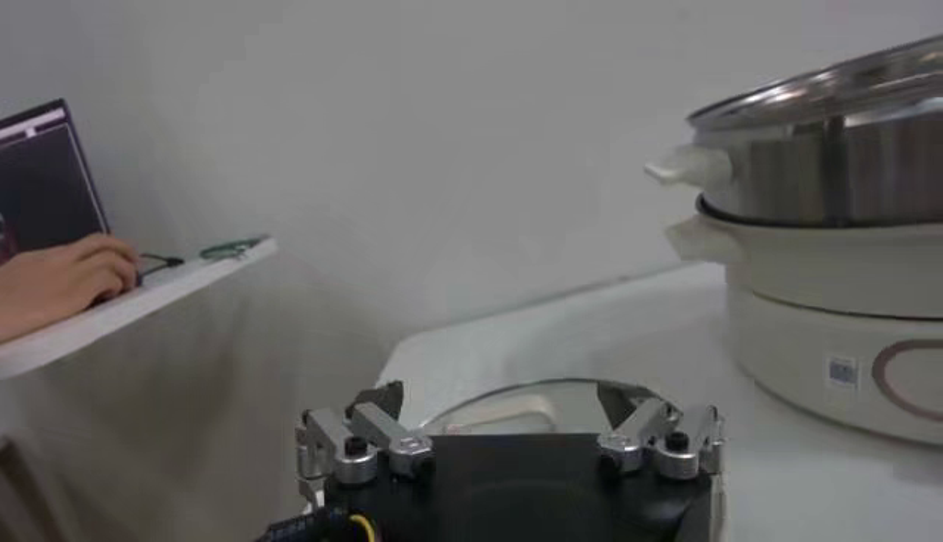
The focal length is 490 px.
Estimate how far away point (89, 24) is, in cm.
67.3
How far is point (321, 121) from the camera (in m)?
0.682
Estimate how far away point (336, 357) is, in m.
0.795
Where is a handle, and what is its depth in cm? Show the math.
Location: (696, 167)
Edge pixels: (651, 162), (731, 170)
Apparent size = sqrt((731 - 651)**2 + (170 - 162)**2) = 80 px
Physical size ~ 5.9 cm
Depth = focal length * physical size / apparent size = 490 * 5.9 / 80 = 36.1 cm
